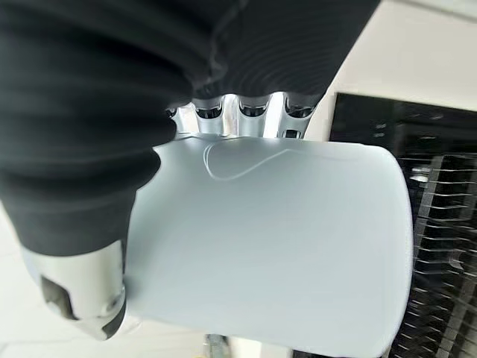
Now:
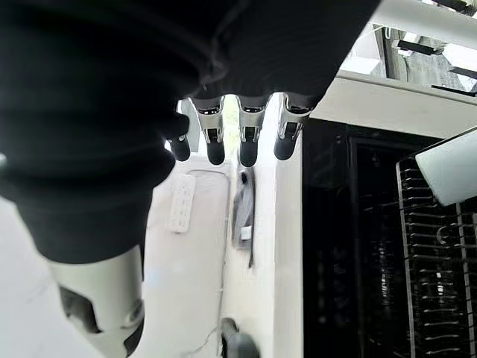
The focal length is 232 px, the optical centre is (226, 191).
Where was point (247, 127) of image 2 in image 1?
moved
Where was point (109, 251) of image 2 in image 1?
on the gripper
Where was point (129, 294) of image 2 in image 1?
on the gripper
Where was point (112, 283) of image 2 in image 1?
on the gripper
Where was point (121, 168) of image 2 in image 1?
on the gripper
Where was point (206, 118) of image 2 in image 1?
moved
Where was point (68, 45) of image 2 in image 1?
on the gripper
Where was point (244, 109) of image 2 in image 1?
on the gripper
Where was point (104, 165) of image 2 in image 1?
on the gripper
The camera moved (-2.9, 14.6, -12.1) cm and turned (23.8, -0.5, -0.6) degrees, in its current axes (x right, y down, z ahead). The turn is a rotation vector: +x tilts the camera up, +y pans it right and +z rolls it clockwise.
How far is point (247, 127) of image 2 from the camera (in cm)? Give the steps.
Match in image 1: it moved, so can't triangulate
Estimated depth ≈ 14.1 cm
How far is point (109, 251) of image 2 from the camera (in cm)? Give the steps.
Match in image 1: it moves with the camera, so can't triangulate
Estimated depth ≈ 6.5 cm
